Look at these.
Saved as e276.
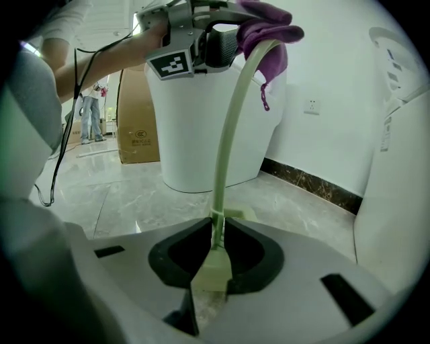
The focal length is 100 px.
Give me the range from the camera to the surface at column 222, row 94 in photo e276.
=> Approximately 22.7cm.
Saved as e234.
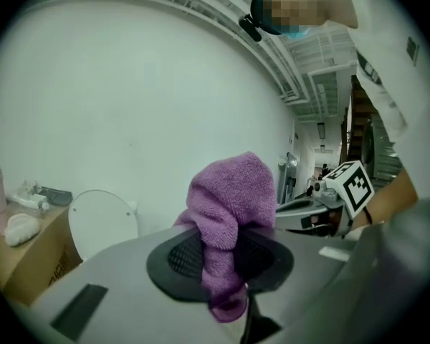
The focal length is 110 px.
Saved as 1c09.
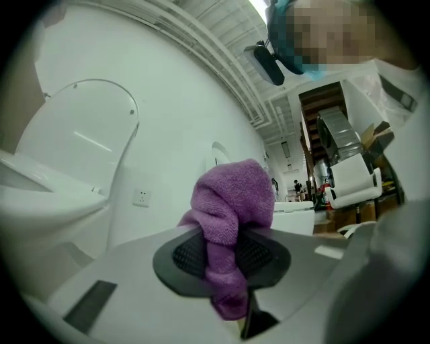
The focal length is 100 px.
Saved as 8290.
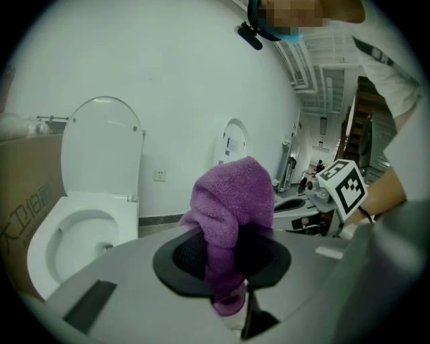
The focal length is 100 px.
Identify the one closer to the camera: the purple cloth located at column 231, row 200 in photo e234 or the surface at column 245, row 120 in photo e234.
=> The purple cloth located at column 231, row 200 in photo e234, it seems.
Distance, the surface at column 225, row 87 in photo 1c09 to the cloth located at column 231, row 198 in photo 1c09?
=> Somewhere around 252.3cm.
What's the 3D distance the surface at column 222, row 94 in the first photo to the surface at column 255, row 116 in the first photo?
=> I'd say 15.7cm.
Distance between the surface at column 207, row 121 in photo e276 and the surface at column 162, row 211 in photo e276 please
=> I get 26.2cm.
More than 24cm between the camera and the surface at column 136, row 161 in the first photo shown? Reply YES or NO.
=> YES
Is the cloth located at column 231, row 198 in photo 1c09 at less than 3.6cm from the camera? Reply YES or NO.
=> NO
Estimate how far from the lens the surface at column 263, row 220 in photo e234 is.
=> 8.6cm, roughly.
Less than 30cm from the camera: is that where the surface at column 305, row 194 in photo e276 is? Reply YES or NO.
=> NO
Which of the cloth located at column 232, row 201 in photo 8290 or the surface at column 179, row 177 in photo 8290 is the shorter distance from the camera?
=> The cloth located at column 232, row 201 in photo 8290, I think.
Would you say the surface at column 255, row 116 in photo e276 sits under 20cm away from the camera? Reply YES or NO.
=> NO
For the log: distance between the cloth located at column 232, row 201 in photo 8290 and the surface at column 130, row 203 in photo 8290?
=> I'd say 44.4cm.
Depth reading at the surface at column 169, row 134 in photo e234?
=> It's roughly 69.8cm from the lens.
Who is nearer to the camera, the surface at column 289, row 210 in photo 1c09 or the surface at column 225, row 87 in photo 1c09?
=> The closer one is the surface at column 289, row 210 in photo 1c09.
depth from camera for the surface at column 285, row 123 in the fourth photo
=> Somewhere near 152.0cm.
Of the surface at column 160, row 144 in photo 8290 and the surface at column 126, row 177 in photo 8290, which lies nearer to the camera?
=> That's the surface at column 126, row 177 in photo 8290.
